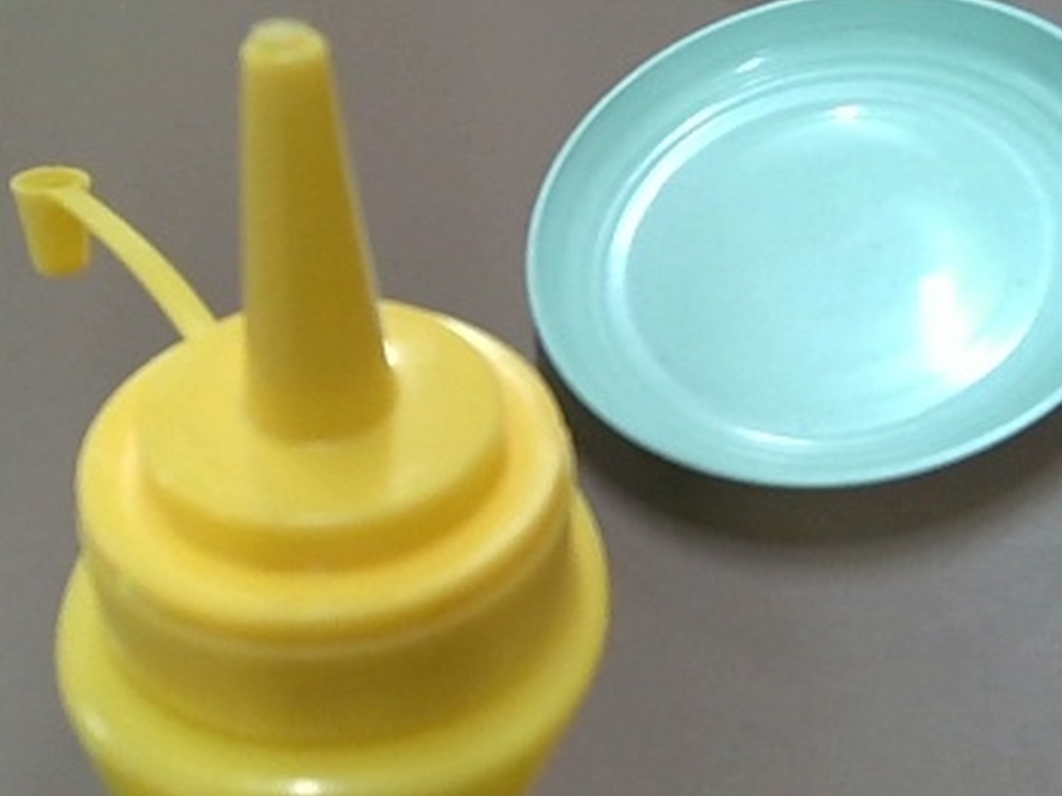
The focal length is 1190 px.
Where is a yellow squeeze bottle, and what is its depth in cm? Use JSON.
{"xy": [334, 611], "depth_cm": 9.1}
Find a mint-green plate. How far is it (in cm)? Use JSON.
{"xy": [865, 221], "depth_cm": 39.4}
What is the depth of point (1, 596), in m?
0.447
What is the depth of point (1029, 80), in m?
0.393
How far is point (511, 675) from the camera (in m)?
0.099
